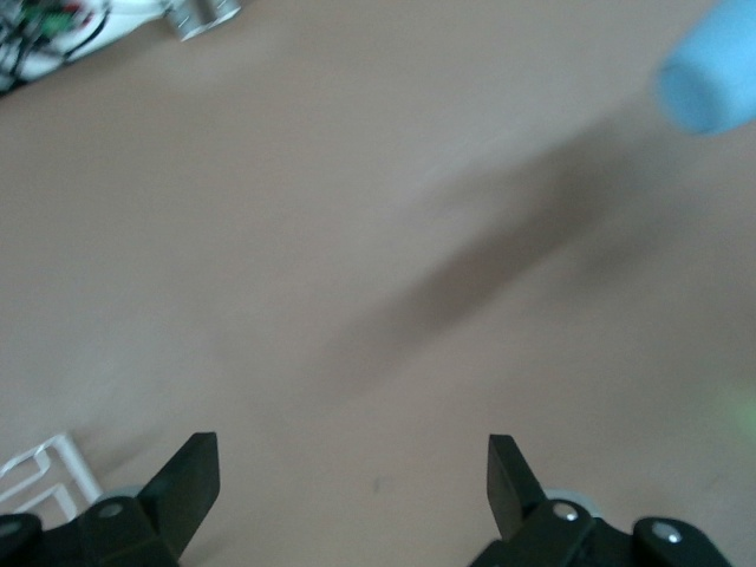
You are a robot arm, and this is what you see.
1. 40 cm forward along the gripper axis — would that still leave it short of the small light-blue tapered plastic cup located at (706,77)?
No.
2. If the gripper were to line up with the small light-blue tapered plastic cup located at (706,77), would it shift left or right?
Right.
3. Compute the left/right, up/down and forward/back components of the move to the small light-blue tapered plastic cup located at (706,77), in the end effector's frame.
Right: 27.3 cm / up: 21.4 cm / forward: 22.3 cm.
